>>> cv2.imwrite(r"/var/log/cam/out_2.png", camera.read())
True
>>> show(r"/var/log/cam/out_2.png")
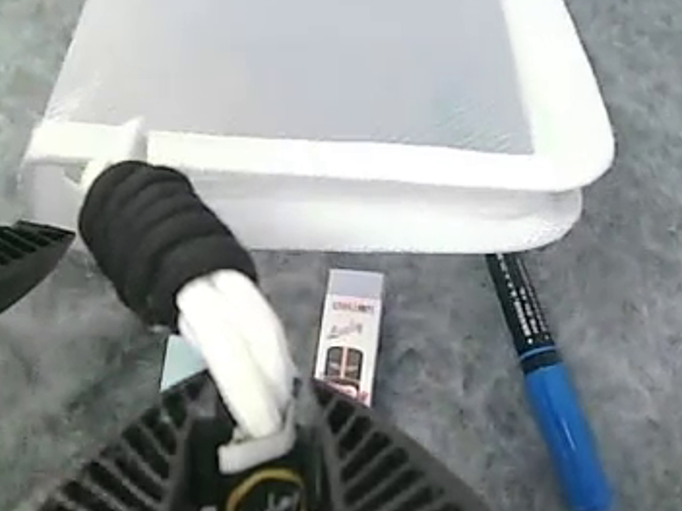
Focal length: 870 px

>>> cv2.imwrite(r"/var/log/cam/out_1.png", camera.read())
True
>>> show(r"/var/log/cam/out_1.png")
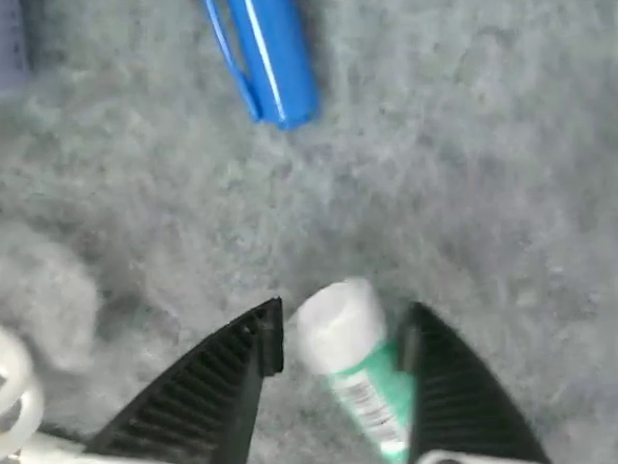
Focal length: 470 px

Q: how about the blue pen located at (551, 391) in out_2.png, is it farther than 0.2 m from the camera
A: Yes.
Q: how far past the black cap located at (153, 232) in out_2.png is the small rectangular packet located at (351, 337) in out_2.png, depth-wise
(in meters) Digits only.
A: 0.116
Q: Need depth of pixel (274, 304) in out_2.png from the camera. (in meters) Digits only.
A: 0.253
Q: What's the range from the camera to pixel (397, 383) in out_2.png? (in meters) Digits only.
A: 0.247
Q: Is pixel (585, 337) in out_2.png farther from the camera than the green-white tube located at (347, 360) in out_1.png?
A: Yes.
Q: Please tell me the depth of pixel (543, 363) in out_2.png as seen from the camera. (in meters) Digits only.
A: 0.244
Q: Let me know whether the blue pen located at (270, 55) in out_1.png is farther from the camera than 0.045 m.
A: Yes.
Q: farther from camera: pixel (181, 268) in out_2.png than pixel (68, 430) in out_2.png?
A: No.
